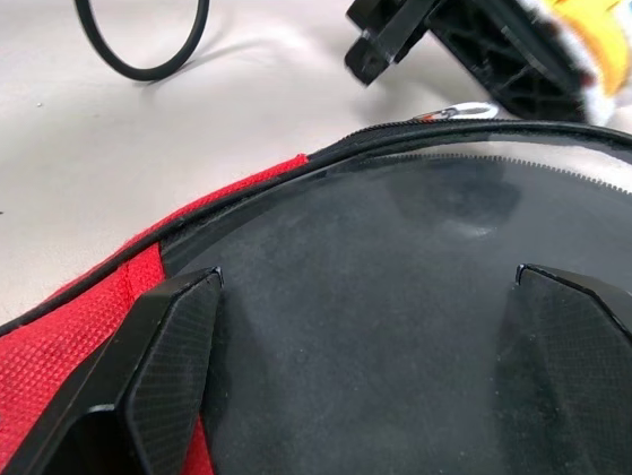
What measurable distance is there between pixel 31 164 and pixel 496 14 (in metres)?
0.156

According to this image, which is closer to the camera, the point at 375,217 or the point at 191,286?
the point at 191,286

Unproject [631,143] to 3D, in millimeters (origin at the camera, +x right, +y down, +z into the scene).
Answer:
(100, -30, 139)

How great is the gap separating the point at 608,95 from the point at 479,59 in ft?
0.148

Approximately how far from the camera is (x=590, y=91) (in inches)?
5.67

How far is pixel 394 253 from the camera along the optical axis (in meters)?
0.117

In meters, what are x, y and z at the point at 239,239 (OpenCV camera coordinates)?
(-0.020, 0.000, 0.114)

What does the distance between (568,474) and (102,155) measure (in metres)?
0.157

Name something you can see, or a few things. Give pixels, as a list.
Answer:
- small metal ring (467, 112)

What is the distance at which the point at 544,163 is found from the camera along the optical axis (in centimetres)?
14.2

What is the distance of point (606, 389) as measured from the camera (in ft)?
0.231

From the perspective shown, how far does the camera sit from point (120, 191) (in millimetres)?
142

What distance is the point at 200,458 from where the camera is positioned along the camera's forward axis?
0.081 meters

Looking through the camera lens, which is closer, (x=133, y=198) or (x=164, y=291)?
(x=164, y=291)

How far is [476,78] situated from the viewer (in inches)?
6.04

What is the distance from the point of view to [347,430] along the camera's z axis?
8.8cm

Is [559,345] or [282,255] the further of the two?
[282,255]

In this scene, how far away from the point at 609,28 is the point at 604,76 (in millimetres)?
14
